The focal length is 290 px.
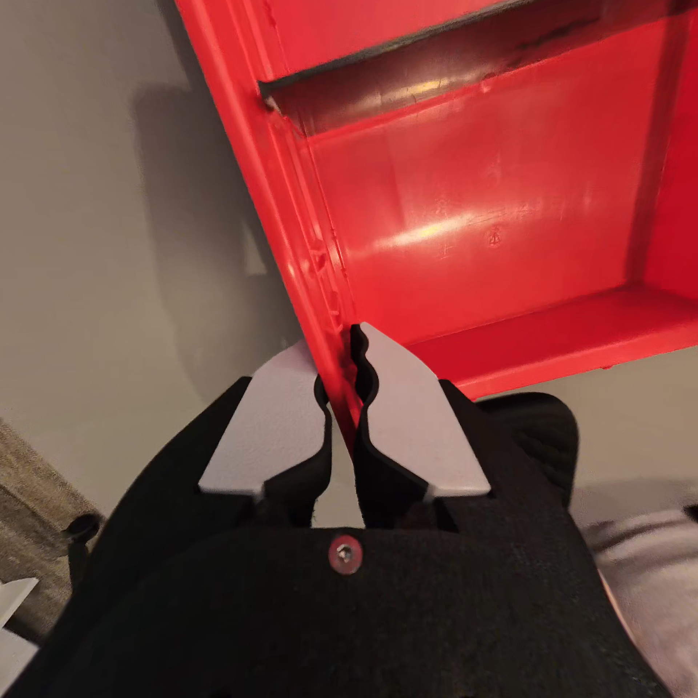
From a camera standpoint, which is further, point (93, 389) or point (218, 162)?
point (93, 389)

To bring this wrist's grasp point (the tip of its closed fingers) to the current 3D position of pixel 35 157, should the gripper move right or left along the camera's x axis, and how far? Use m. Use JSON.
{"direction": "left", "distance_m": 0.159}

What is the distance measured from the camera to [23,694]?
0.04 m

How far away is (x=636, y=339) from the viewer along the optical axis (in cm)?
16.0

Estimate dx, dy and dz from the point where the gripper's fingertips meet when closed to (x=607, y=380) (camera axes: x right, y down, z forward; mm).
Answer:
(203, 33, 85)

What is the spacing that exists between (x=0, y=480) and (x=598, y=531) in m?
2.01

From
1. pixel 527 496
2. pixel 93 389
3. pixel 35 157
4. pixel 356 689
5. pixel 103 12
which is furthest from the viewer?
pixel 93 389

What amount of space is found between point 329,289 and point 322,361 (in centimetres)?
3.7

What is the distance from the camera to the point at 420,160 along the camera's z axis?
156 mm

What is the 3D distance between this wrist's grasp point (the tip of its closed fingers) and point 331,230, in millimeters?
63

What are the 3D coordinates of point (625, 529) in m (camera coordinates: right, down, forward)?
(0.296, 0.193, 0.313)

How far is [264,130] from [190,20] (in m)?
0.02

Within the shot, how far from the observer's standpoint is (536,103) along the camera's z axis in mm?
148

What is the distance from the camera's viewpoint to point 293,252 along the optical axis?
0.09m

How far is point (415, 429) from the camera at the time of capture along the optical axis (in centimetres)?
7.7

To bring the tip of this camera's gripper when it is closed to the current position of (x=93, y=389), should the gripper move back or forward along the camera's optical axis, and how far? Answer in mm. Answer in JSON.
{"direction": "forward", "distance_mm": 69}

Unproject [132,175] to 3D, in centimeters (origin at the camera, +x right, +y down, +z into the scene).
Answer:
(-11.5, -9.2, 15.5)

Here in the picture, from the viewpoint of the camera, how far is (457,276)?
18.7 centimetres

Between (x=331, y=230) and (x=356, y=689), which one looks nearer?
(x=356, y=689)

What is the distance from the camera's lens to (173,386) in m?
0.21

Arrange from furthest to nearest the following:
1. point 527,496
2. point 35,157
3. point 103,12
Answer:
point 35,157 > point 103,12 > point 527,496

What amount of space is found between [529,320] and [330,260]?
0.14 m

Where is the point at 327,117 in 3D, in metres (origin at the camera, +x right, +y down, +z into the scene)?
(-0.010, -0.104, 0.132)

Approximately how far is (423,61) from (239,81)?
0.07 m

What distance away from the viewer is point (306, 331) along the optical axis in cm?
9.3

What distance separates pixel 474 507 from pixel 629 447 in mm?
310

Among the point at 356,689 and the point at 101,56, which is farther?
the point at 101,56
